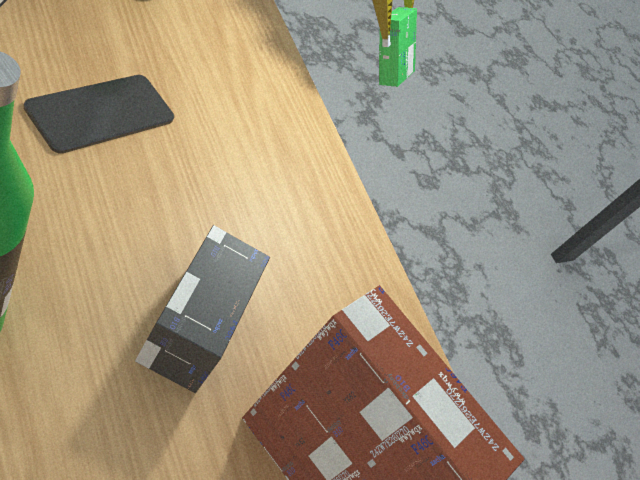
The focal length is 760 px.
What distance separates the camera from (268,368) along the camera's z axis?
76.1 centimetres

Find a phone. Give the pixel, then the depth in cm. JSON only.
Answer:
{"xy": [97, 113], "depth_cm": 84.3}

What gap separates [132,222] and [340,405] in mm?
318

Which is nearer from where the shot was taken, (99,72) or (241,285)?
(241,285)

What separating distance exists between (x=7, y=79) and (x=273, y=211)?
464 mm

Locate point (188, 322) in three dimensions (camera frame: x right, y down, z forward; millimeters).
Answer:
(-115, 72, 662)

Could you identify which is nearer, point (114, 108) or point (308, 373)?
point (308, 373)

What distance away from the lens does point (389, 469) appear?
0.593m

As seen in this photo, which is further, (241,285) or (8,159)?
(241,285)

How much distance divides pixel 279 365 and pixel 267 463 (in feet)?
0.339

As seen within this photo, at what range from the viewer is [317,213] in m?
0.911

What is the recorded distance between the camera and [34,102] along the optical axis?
81.4 cm

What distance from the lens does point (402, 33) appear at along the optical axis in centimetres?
100.7

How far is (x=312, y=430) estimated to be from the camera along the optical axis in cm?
64.5

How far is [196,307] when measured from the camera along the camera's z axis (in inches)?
26.54

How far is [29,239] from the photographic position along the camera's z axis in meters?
0.729

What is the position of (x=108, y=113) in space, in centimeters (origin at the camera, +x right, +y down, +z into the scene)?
(-23.6, -14.1, 84.9)

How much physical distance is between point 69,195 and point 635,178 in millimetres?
2301
